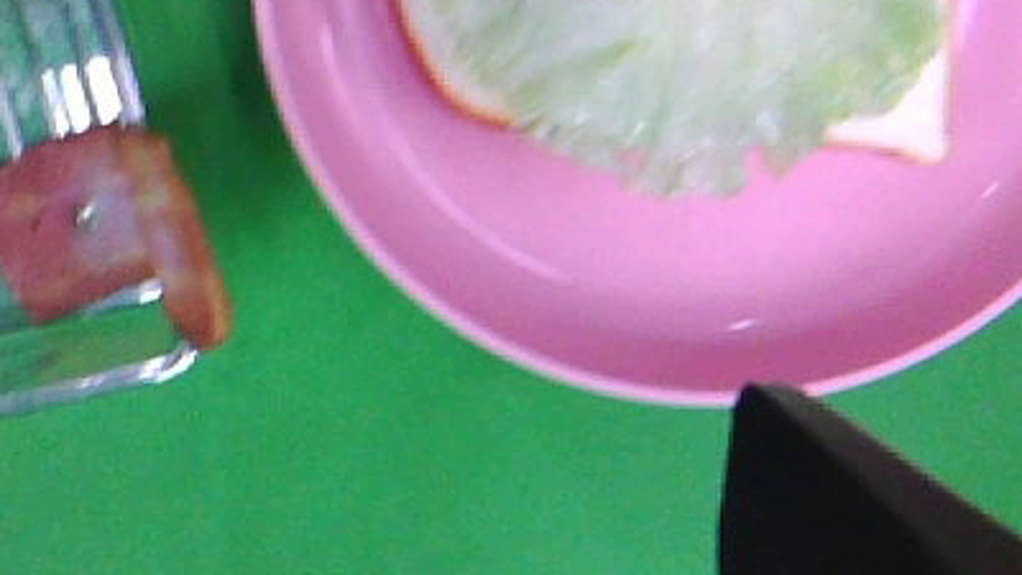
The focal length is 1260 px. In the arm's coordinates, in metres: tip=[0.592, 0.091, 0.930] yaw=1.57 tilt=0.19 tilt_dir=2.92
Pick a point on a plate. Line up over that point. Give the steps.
Plate: pixel (826, 277)
Going straight down, the gripper lands at: (299, 156)
Offset right in the image ≈ 0.132 m
Offset up in the image ≈ -0.032 m
Image right, in the arm's axes = (cos(yaw), sin(yaw)) = (cos(1.57), sin(1.57)) = (0.001, 1.000)
Image up, in the arm's axes = (-sin(yaw), cos(yaw)) = (-1.000, 0.001)
Move = offset right · image right + offset up · image up = 0.132 · (0.001, 1.000) + (-0.032) · (-1.000, 0.001) = (0.032, 0.132) m
Target = tip + move = (0.592, 0.091) + (0.032, 0.132) = (0.624, 0.223) m
Length of the move = √(0.032² + 0.132²) = 0.136 m
Lined up before the move (within 0.02 m)? 0.136 ≥ 0.02, so no
